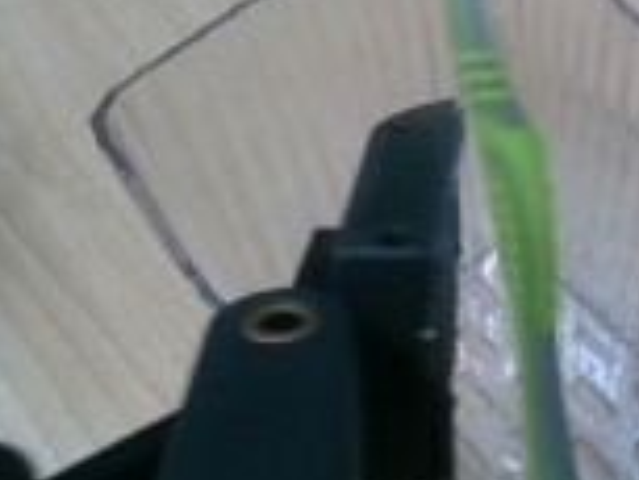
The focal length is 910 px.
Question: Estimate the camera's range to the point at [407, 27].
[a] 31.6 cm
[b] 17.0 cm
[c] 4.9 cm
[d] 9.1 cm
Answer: [b]

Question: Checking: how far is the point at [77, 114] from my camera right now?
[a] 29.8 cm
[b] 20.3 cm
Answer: [a]

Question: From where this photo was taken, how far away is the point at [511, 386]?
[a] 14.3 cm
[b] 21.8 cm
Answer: [b]

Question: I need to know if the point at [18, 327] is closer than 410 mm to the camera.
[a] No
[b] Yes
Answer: [b]

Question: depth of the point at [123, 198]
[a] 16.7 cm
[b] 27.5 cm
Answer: [b]

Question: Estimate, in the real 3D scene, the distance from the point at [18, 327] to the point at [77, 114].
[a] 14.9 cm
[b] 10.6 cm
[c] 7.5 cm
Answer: [c]

